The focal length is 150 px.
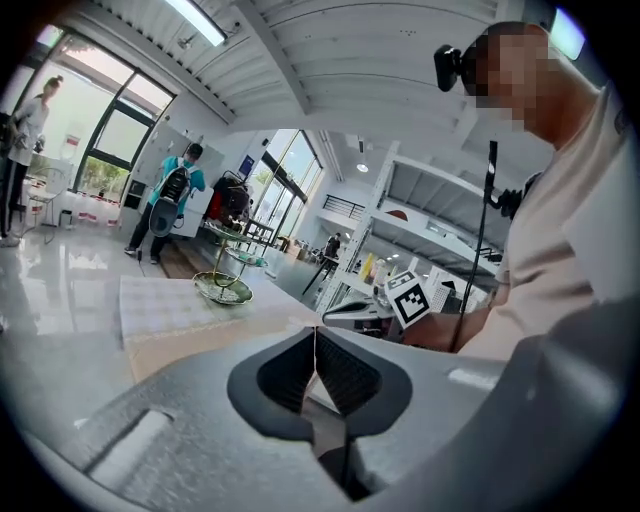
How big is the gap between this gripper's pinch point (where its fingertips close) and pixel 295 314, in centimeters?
66.3

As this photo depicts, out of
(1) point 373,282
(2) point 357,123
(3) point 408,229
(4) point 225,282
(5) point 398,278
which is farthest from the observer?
(2) point 357,123

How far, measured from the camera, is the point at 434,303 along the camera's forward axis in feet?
2.89

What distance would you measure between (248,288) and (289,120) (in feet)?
8.21

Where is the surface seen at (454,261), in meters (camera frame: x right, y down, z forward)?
(1.003, 0.056, 0.877)

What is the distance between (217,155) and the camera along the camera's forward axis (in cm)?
215.6

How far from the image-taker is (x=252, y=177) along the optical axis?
147.12 inches

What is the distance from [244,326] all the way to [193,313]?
17.4 centimetres

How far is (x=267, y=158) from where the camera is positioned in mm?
3801

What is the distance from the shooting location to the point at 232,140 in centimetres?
255.3

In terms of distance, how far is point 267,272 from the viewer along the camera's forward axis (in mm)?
2857

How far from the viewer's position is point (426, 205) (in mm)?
1161

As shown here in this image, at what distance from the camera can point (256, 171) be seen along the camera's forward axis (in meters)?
3.75

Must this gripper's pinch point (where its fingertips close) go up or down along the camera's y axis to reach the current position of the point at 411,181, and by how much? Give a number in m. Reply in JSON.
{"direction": "up", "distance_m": 0.603}

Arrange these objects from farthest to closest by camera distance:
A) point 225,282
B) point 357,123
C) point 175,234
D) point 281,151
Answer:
point 281,151 → point 175,234 → point 357,123 → point 225,282

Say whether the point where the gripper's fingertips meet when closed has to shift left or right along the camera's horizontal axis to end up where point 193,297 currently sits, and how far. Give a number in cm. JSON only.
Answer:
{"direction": "left", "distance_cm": 45.5}

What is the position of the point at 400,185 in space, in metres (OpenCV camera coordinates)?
(0.692, -0.565, 1.093)

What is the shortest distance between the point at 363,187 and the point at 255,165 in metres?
4.78

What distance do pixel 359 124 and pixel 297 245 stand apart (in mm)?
4931

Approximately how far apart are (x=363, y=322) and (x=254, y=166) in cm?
420.6

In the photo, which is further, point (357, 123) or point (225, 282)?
point (357, 123)

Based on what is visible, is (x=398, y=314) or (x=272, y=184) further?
(x=272, y=184)

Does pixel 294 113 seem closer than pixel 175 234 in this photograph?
Yes

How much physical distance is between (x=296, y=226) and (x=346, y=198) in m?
2.59

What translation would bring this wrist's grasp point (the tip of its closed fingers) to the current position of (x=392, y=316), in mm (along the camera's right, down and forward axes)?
(121, 54, 121)

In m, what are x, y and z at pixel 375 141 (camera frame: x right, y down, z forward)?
(1.914, -3.655, 4.070)

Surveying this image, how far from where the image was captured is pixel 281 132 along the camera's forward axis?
3742mm
